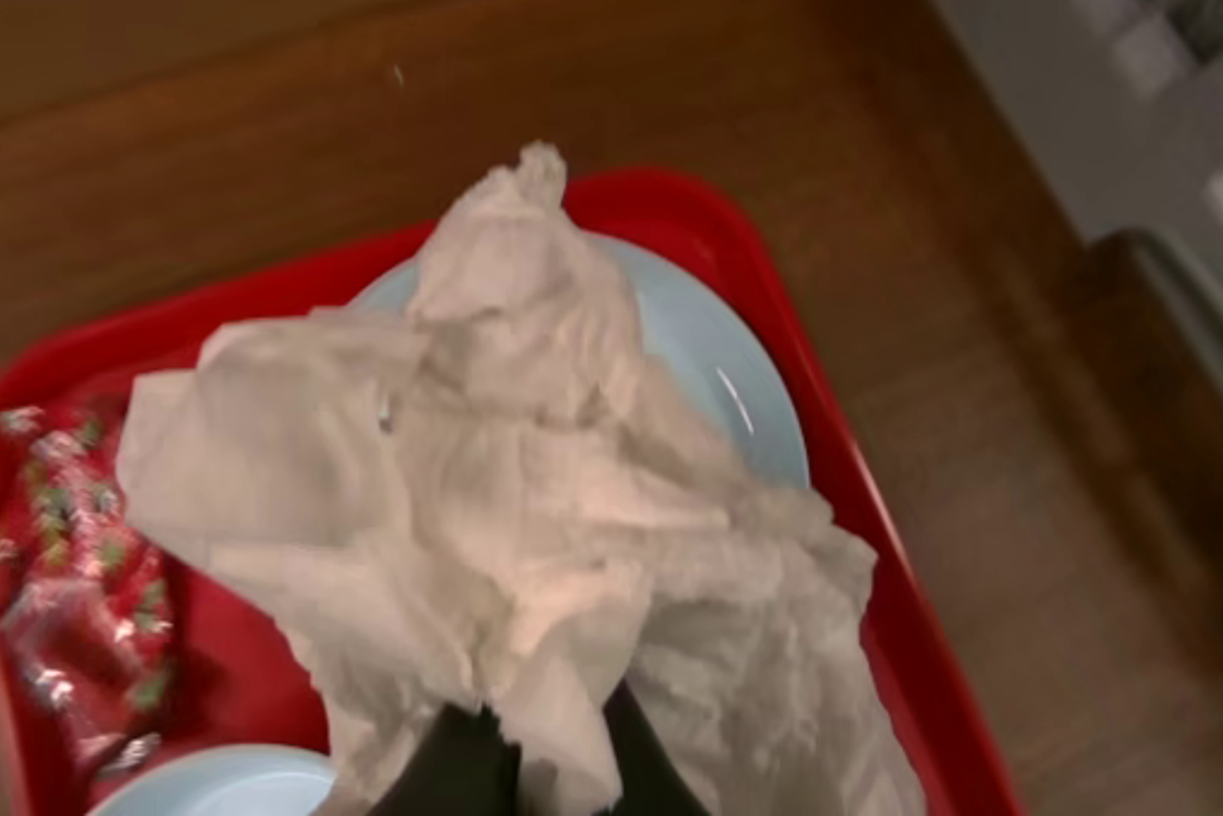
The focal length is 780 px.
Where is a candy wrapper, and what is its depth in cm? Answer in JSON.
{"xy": [75, 583], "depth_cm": 25.0}
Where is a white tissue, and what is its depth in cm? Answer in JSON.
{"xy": [448, 480], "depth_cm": 8.8}
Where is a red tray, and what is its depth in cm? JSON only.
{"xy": [246, 699], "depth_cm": 25.8}
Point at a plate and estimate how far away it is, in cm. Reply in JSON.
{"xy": [696, 333], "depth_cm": 30.1}
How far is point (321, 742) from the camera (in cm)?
25.7
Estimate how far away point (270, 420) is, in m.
0.10
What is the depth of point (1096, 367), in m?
0.32
